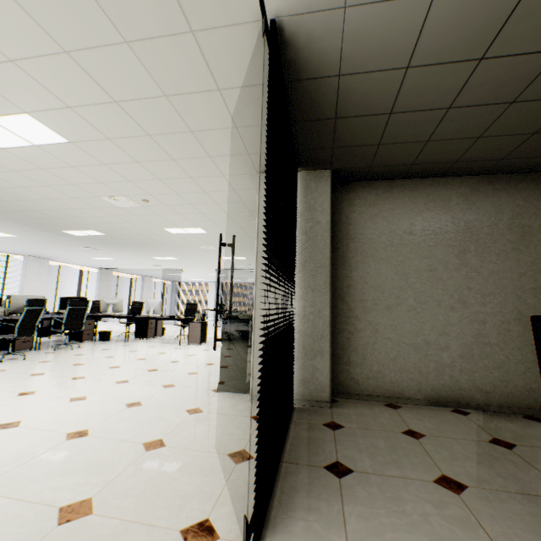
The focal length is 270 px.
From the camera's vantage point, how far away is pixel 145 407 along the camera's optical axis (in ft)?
10.1

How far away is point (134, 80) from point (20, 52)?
2.54 feet

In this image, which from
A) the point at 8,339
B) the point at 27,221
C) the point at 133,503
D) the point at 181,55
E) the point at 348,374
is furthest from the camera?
the point at 27,221

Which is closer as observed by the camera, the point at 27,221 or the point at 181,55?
the point at 181,55

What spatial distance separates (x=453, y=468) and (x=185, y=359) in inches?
190

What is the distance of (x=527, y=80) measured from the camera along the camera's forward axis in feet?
7.00

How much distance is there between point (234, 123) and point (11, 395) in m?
4.17

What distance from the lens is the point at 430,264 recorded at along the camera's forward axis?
3609mm

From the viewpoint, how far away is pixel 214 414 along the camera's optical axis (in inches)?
115

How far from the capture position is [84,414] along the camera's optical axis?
2822mm

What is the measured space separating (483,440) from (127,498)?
2974 mm

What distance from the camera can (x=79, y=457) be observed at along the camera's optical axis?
6.73ft

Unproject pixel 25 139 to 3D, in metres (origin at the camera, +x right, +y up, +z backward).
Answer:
(-2.82, 1.51, -3.12)

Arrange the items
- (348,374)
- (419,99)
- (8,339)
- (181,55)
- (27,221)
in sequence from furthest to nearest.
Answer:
(27,221)
(8,339)
(348,374)
(419,99)
(181,55)

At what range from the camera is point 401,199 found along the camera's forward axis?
378 cm

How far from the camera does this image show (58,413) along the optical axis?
282cm

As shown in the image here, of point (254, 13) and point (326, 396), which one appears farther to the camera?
point (326, 396)

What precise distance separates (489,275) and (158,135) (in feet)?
14.3

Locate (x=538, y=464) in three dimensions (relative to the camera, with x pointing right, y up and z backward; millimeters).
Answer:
(2117, -1535, -2141)

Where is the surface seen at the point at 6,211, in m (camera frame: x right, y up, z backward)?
(-5.65, 1.26, -5.79)

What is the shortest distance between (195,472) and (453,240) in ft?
12.7

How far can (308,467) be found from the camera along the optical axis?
2.02 meters

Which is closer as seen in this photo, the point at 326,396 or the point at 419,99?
the point at 419,99
